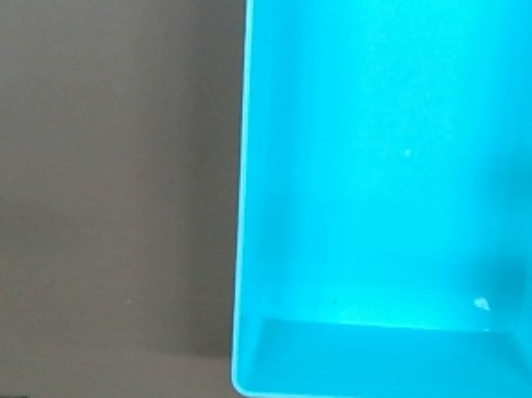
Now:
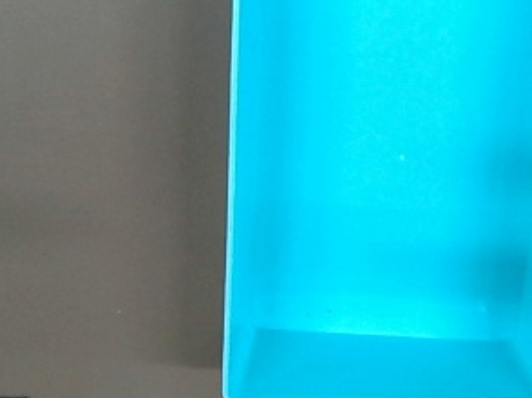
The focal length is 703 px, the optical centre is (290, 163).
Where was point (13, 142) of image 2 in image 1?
[28, 134]
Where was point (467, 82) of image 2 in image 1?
[472, 79]
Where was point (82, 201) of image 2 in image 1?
[94, 193]
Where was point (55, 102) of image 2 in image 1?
[69, 95]
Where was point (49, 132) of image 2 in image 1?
[64, 125]
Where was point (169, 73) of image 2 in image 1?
[181, 68]
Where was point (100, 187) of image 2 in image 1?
[112, 179]
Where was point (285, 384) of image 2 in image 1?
[292, 372]
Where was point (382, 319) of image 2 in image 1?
[387, 311]
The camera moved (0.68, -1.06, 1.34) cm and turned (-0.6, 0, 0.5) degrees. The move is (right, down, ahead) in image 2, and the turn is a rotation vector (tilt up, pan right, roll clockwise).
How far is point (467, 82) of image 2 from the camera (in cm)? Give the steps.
In image 1: (472, 79)
Lens distortion: small
With the camera's turn undone = (472, 79) rotated by (0.6, 0, -0.5) degrees = (471, 70)
Parallax in y = 70 - 82 = -12 px
Pixels from centre = 70 - 163 = -93 px
Depth = (focal length × move down - pixels from centre × move ahead) / parallax = (703 × (-1.06) - (-93) × 1.34) / (-12) = (-745.18 - (-124.62)) / (-12) = -620.56 / (-12) = 51.7 cm
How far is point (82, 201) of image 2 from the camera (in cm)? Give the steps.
In image 1: (94, 193)
Lens distortion: small
With the camera's turn undone = (94, 193) rotated by (0.6, 0, -0.5) degrees = (94, 187)
Parallax in y = 187 - 201 = -14 px
Pixels from centre = 187 - 163 = 24 px
Depth = (focal length × move down - pixels from centre × move ahead) / parallax = (703 × (-1.06) - 24 × 1.34) / (-14) = (-745.18 - 32.16) / (-14) = -777.34 / (-14) = 55.5 cm
